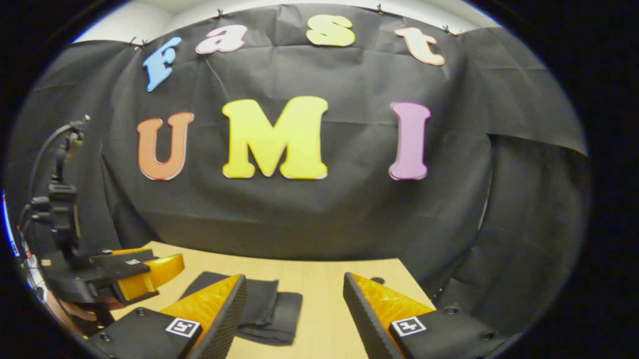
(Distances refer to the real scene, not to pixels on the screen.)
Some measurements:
* **d(the spot at (360, 237), the spot at (145, 233)):** 91.8 cm
* **depth reading for the spot at (260, 261):** 66.1 cm
* **depth at the spot at (353, 100):** 63.3 cm
* **depth at the spot at (360, 237):** 70.4 cm
* **the spot at (439, 181) camera range:** 69.1 cm
